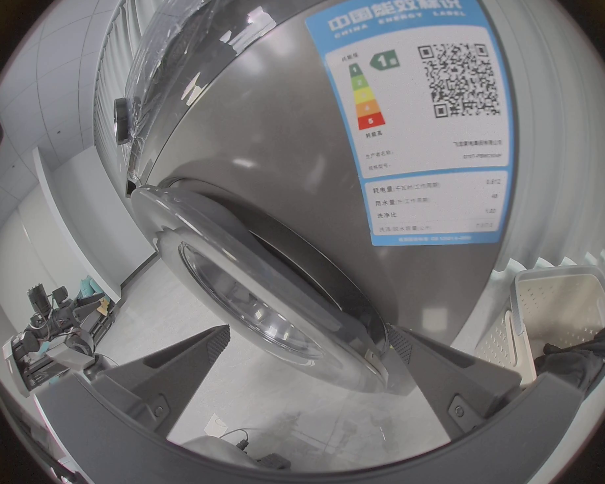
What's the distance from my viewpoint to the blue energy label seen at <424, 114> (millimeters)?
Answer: 44 millimeters
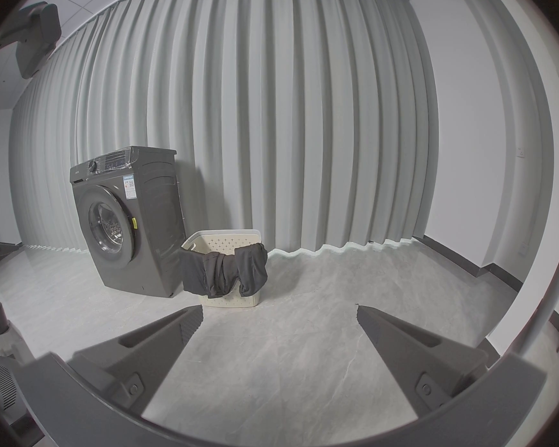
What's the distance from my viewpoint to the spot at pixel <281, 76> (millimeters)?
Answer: 961 millimeters
